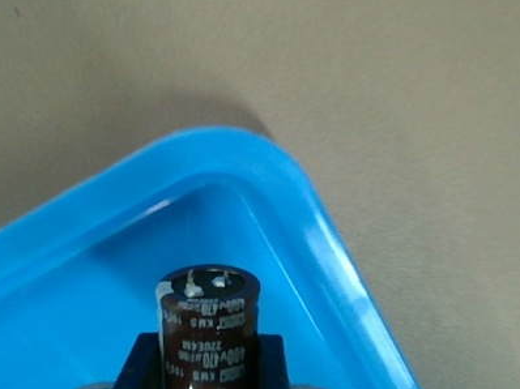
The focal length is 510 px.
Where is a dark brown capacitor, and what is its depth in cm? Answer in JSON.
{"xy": [208, 354], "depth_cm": 13.9}
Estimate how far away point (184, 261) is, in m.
0.199
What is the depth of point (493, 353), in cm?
21.3
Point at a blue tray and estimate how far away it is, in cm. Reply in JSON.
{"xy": [250, 165], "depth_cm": 16.1}
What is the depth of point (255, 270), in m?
0.200
